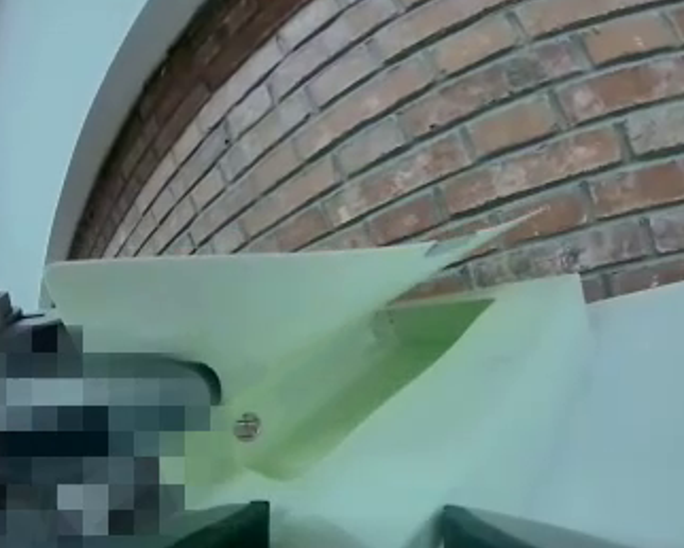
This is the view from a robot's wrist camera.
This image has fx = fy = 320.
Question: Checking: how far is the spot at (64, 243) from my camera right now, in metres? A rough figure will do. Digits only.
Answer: 1.09

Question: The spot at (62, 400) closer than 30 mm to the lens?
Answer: Nope

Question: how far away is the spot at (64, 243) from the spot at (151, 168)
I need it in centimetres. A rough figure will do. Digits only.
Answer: 71

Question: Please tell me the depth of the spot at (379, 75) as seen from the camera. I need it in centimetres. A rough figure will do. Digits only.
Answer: 45

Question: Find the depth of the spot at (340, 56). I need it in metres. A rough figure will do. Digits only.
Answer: 0.47

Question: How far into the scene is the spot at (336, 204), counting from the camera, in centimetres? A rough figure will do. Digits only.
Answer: 54

